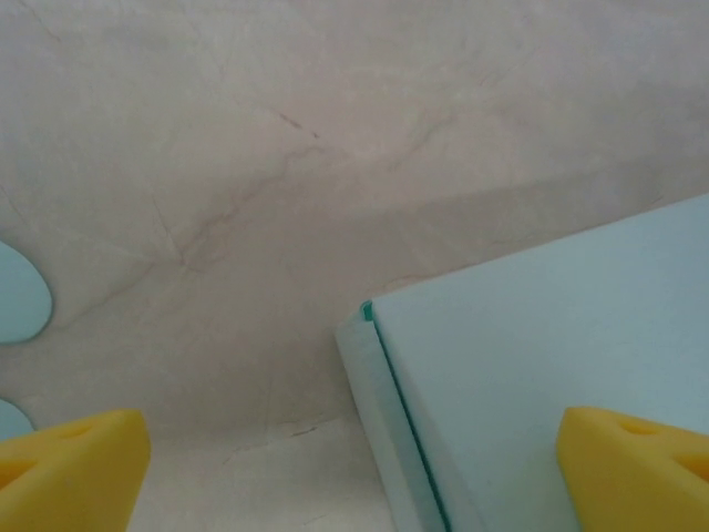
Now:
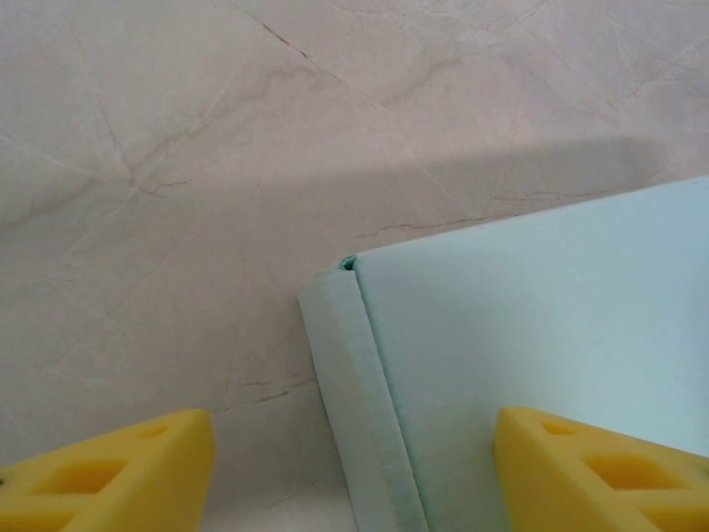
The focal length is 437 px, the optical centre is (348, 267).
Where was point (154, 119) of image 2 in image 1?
[196, 208]
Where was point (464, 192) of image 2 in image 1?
[464, 240]
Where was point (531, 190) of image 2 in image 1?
[528, 230]
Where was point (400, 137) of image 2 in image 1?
[403, 197]
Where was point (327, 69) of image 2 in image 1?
[335, 145]
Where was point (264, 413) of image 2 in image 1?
[297, 446]
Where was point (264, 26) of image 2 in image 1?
[280, 115]
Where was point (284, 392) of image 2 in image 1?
[313, 428]
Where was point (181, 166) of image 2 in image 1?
[219, 245]
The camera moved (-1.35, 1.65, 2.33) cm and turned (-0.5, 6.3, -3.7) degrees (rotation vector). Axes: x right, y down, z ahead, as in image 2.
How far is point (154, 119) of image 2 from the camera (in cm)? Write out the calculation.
Match in image 1: (196, 208)
Lens distortion: small
With the camera's turn undone = (196, 208) rotated by (0.5, -6.3, 3.7) degrees = (144, 190)
Shift in y = 190 − 119 = 71 px
Pixels from centre = 190 − 267 = -77 px
Depth = (focal length × move down − pixels from centre × move ahead) ÷ shift = (437 × 1.65 − (-77) × 2.33) ÷ 71 = (721.05 − (-179.41)) ÷ 71 = 900.46 ÷ 71 = 12.7 cm
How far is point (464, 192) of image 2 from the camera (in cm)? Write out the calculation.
Match in image 1: (464, 240)
Lens distortion: small
With the camera's turn undone = (464, 240) rotated by (0.5, -6.3, 3.7) degrees = (415, 243)
Shift in y = 243 − 192 = 51 px
Pixels from centre = 243 − 267 = -24 px
Depth = (focal length × move down − pixels from centre × move ahead) ÷ shift = (437 × 1.65 − (-24) × 2.33) ÷ 51 = (721.05 − (-55.92)) ÷ 51 = 776.97 ÷ 51 = 15.2 cm
